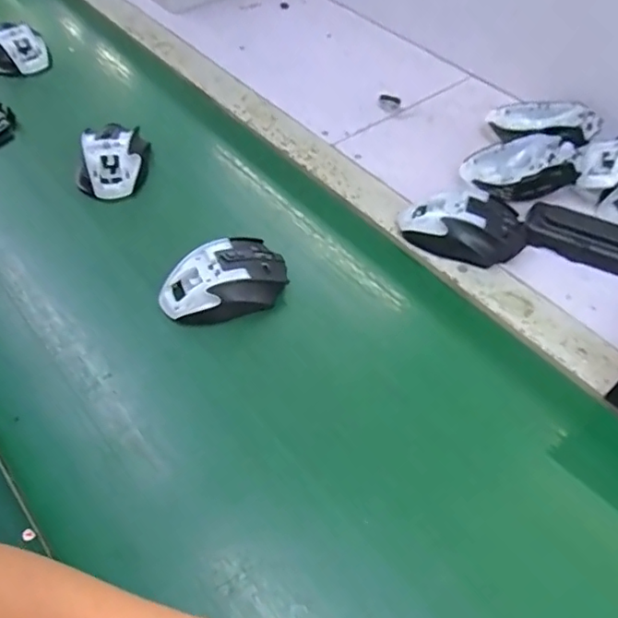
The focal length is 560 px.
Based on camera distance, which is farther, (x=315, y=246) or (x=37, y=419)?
(x=315, y=246)

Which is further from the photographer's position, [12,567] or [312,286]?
[312,286]

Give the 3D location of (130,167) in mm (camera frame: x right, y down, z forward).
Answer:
(-190, -149, 601)

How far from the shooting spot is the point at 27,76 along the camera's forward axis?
75.1cm

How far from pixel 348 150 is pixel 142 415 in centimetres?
40.1

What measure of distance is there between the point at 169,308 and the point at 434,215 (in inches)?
10.44

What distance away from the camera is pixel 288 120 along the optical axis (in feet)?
2.29

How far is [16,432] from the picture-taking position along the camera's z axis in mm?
427

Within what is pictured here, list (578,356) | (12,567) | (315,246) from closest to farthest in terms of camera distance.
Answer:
(12,567) < (578,356) < (315,246)

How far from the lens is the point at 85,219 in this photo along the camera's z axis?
0.58 m

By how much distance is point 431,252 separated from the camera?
56.5 cm

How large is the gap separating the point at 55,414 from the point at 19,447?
36 mm

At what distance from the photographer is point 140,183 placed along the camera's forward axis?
604 mm

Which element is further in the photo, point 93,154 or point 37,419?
point 93,154

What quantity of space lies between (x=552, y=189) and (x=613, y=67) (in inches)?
26.73

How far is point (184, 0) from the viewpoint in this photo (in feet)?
2.98

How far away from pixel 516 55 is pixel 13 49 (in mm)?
854

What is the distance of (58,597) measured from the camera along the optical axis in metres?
0.30

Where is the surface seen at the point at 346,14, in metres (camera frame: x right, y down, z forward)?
(0.051, -0.423, 0.863)

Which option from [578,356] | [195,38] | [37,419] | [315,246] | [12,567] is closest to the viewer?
[12,567]

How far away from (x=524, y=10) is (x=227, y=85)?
627mm

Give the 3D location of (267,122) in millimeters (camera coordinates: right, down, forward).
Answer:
(-52, -222, 699)

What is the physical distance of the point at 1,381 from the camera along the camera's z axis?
1.473ft
